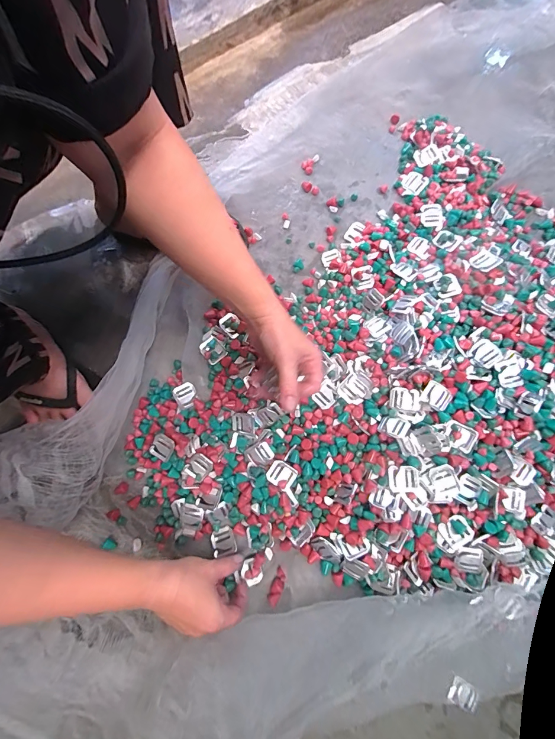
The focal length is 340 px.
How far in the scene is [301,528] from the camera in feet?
1.374

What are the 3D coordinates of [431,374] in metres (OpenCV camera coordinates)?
(0.201, 0.007, 0.438)

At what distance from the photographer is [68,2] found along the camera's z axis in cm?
15.2

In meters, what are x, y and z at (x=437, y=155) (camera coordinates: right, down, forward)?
(0.258, -0.346, 0.543)

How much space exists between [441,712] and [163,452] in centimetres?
45.7

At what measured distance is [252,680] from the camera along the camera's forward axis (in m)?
0.336

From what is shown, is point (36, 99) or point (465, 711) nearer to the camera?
point (36, 99)

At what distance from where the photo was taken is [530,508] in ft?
1.373

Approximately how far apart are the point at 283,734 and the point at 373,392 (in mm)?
369

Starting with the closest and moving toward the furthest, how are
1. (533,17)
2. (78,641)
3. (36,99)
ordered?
(36,99) < (78,641) < (533,17)

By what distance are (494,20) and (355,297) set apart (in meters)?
0.565

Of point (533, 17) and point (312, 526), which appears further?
point (533, 17)

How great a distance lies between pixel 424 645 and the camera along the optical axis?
33.7cm

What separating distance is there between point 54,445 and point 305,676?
1.183 feet

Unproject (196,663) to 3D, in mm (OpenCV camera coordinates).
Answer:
(-80, 292, 334)

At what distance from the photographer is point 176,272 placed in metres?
0.498

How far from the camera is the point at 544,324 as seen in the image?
447 millimetres

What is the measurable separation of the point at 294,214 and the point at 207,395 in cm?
32.5

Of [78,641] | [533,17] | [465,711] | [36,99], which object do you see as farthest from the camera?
[533,17]

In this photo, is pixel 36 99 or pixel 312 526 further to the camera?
pixel 312 526

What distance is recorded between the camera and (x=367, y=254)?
51.4 cm

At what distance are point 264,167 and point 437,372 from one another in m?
0.425

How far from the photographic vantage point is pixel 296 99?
57.6 cm
